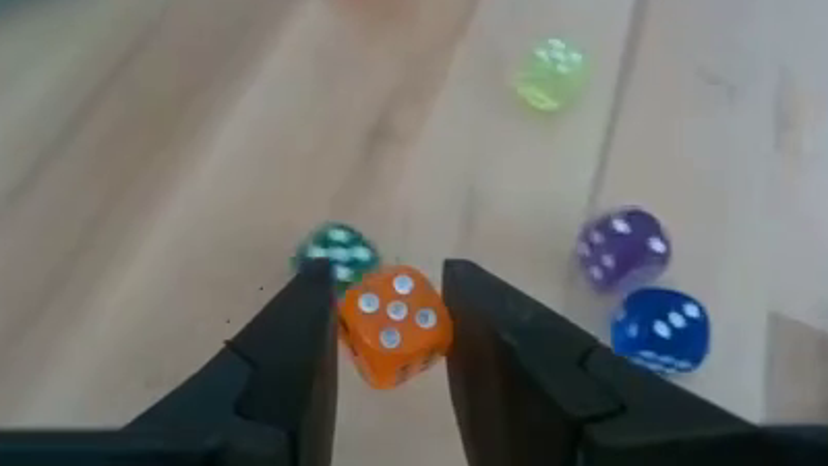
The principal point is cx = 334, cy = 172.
Identify the orange die and give its position relative to the camera as x, y, z in centimetres, using the axes x right, y up, z forward.
Answer: 0.9, -2.2, 9.7
